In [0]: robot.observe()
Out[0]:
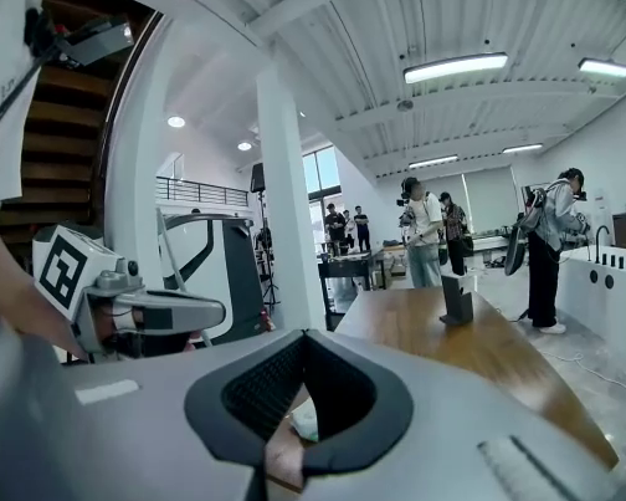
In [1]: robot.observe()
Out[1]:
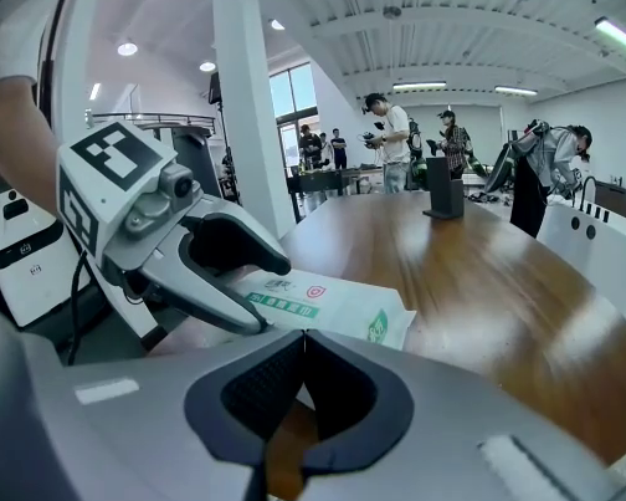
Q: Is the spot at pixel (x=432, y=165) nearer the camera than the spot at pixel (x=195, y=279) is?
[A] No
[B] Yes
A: A
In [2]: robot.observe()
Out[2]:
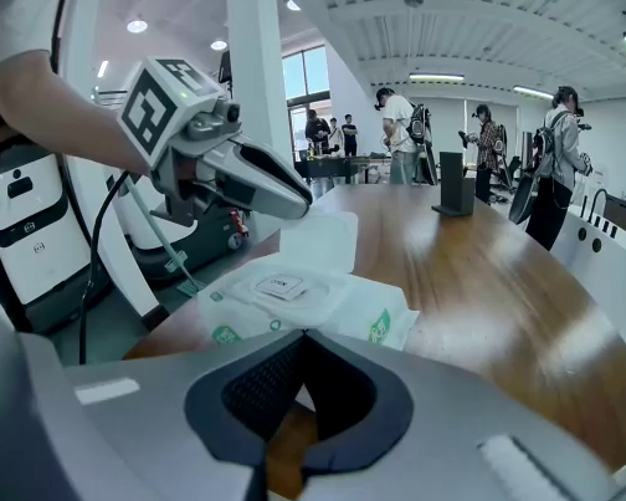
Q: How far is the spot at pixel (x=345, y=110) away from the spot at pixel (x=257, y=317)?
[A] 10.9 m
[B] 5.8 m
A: B
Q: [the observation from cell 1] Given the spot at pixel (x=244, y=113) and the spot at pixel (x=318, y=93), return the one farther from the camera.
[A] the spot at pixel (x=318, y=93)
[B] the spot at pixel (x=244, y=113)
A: A
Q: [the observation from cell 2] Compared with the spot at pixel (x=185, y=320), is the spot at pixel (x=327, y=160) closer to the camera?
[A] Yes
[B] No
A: B
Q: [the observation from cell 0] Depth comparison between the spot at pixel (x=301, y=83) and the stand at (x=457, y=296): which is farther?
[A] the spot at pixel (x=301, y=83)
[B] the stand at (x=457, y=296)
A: A
